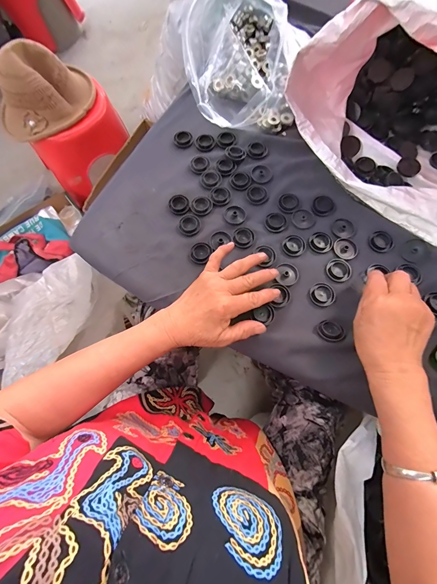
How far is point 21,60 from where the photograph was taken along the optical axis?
704 mm

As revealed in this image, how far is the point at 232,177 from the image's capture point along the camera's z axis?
1.506 feet

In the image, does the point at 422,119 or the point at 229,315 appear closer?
the point at 229,315

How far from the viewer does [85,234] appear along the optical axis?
0.434 meters

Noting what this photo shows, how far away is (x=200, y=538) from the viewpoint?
20.7cm

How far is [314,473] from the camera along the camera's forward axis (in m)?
0.401

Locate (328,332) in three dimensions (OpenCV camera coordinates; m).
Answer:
(0.144, 0.053, 0.368)

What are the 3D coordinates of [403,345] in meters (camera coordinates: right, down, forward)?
(0.195, 0.056, 0.299)

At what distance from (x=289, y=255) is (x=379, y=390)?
20.9 centimetres

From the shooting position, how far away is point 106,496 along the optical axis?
21.3 cm

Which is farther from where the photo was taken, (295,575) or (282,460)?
(282,460)

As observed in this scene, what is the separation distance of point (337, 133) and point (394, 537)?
0.502 meters

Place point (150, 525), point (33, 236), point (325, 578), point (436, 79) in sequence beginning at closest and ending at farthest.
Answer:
point (150, 525)
point (325, 578)
point (436, 79)
point (33, 236)

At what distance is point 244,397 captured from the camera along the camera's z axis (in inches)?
31.76

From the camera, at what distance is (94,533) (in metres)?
0.183

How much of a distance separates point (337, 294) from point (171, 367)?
0.914 feet

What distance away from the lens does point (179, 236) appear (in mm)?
428

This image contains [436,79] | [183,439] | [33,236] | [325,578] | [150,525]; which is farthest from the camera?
[33,236]

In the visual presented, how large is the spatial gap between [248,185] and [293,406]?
351 mm

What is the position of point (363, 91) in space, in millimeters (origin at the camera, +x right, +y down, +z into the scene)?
(242, -333, 472)

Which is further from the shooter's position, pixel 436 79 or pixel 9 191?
pixel 9 191

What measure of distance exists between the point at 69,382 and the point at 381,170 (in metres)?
0.532

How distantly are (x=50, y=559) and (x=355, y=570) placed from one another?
344 millimetres
